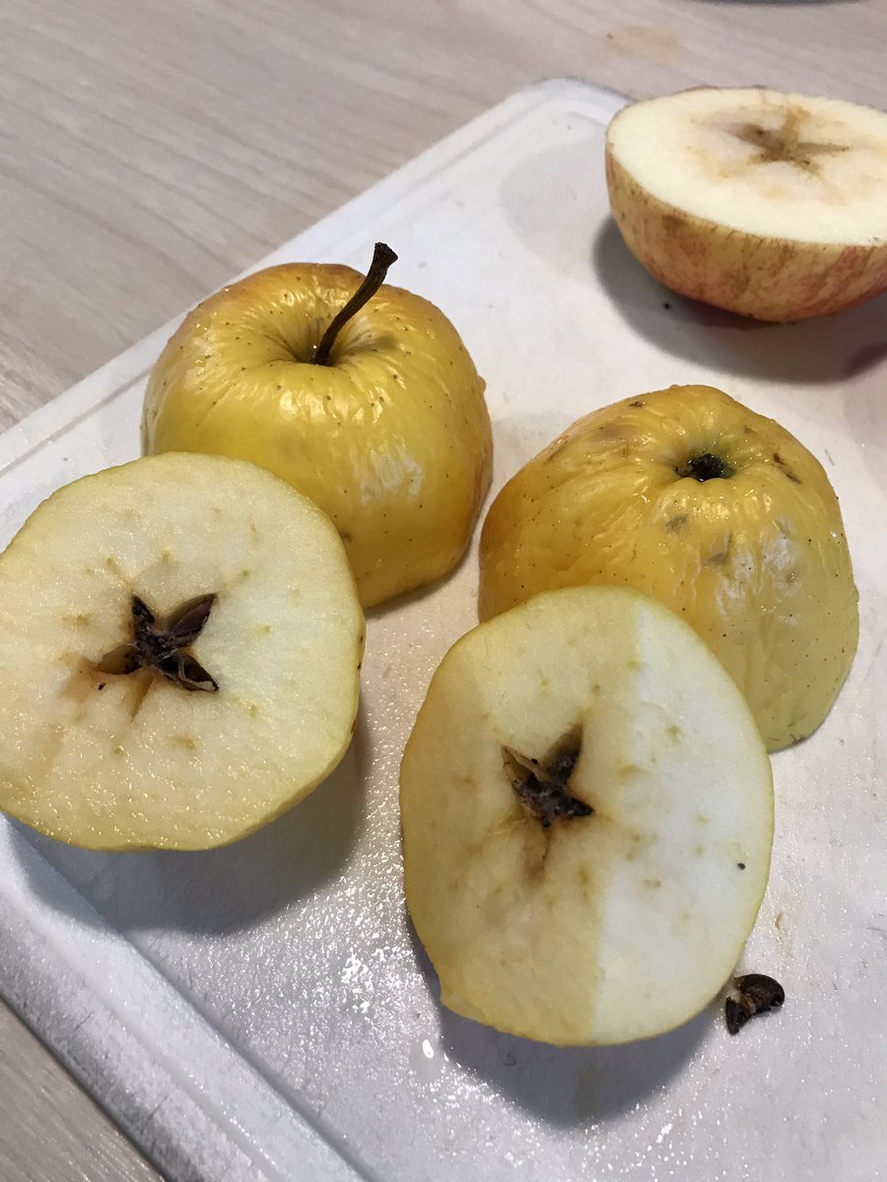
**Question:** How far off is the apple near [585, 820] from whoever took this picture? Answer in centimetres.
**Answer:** The apple near [585, 820] sits about 20.2 cm away.

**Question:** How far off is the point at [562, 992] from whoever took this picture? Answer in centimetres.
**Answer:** The point at [562, 992] sits about 19.8 cm away.

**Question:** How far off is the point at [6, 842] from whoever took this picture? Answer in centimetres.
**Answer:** The point at [6, 842] sits about 23.4 cm away.

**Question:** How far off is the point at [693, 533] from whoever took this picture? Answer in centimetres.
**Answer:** The point at [693, 533] sits about 22.2 cm away.

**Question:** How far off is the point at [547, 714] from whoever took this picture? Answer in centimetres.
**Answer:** The point at [547, 714] sits about 20.7 cm away.

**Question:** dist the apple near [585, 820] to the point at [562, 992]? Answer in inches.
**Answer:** Close to 1.0 in.

